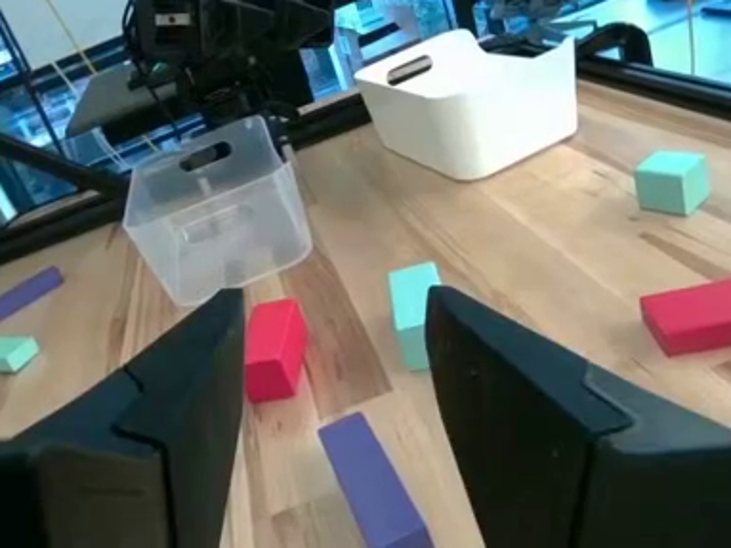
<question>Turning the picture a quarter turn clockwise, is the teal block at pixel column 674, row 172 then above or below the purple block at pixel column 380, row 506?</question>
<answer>below</answer>
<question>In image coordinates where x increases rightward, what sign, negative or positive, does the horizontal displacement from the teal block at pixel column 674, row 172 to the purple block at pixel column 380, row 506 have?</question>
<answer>negative</answer>
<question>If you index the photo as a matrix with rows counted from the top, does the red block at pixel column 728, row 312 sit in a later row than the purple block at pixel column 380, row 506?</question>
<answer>no</answer>
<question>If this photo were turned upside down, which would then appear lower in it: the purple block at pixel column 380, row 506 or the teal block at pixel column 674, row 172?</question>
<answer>the teal block</answer>
